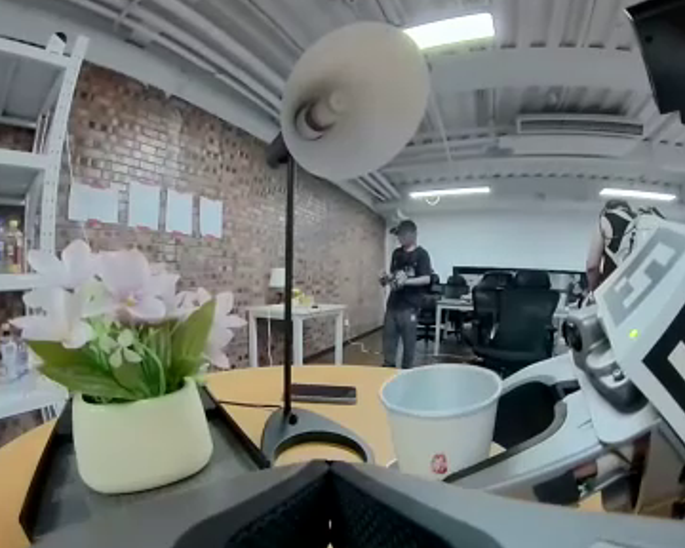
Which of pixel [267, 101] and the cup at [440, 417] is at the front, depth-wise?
The cup at [440, 417]
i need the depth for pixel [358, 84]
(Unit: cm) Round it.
27 centimetres
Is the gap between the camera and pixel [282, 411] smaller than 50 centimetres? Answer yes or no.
Yes
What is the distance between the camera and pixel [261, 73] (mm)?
1926 millimetres
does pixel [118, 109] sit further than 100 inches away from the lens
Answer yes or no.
No
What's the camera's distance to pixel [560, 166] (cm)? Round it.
370 centimetres
